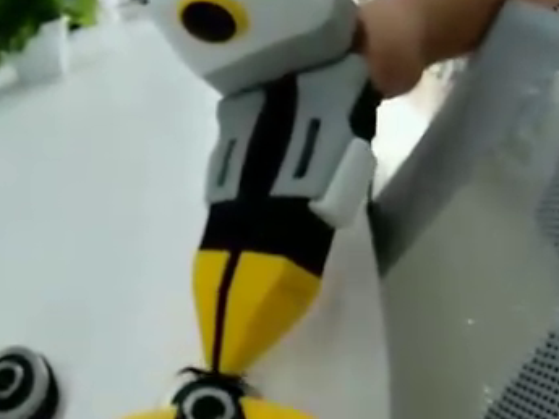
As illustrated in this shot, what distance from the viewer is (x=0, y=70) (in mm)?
858

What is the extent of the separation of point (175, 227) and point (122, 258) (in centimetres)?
4.1

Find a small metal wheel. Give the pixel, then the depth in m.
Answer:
(209,410), 0.112 m

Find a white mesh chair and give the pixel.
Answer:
(545,340)

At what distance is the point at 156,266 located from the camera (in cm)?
19.0

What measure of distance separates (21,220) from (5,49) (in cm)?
55.9

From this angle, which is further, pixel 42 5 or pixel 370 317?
pixel 42 5

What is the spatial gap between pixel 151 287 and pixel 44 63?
69.4cm

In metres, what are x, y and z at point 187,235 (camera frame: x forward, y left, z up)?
(0.213, 0.058, -0.016)

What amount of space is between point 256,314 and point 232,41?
104mm

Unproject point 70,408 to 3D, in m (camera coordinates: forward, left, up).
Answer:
(0.115, 0.091, -0.090)

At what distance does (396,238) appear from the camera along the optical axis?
0.787 ft

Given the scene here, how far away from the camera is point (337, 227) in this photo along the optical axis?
12.1 centimetres

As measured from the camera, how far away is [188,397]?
11.3 cm

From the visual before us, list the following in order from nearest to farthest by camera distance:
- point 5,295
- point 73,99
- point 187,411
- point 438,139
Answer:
point 187,411 → point 5,295 → point 438,139 → point 73,99

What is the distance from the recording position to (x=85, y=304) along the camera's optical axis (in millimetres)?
162

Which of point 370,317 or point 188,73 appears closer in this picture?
point 370,317

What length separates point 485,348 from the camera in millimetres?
1061

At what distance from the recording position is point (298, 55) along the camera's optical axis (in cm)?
12.8
